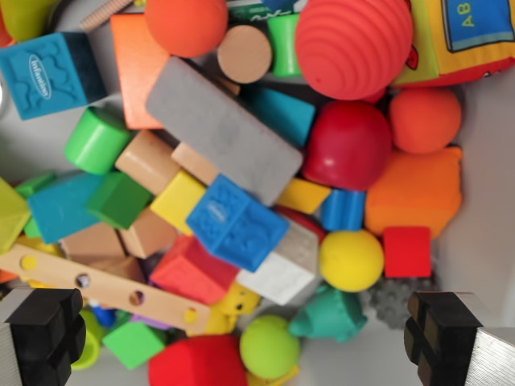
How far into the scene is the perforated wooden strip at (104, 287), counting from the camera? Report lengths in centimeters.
36.7
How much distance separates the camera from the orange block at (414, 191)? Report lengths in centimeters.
35.8
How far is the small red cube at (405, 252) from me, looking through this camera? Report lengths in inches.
15.1
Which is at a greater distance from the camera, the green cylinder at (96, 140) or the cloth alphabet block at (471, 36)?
green cylinder
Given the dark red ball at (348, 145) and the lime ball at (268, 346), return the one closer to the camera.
dark red ball
